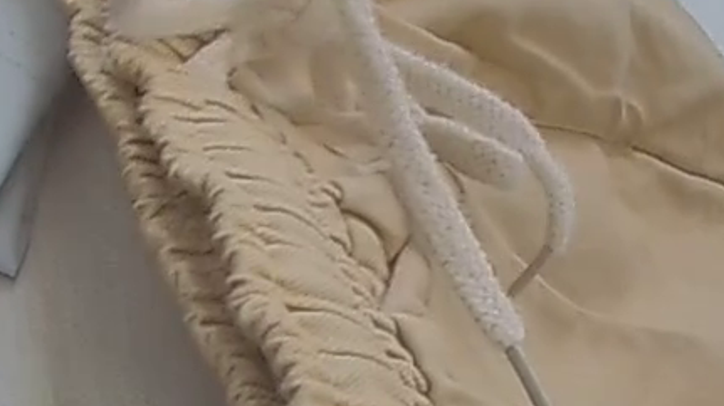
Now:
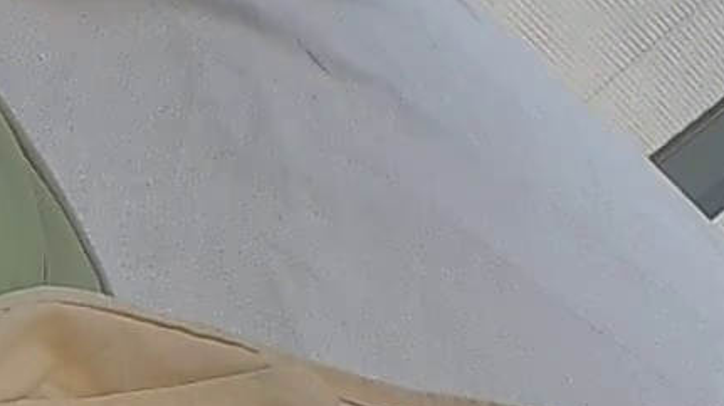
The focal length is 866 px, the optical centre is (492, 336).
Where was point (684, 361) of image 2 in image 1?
out of view
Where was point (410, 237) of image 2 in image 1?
out of view
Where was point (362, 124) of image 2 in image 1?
out of view
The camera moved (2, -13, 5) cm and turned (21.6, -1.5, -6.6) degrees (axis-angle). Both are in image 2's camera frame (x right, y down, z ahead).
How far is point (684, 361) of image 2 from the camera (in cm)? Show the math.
Same point in image 1: out of view, so can't triangulate
Depth by eye ≈ 80.2 cm
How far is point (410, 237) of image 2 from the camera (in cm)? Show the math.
Same point in image 1: out of view, so can't triangulate
Depth by eye ≈ 49.3 cm
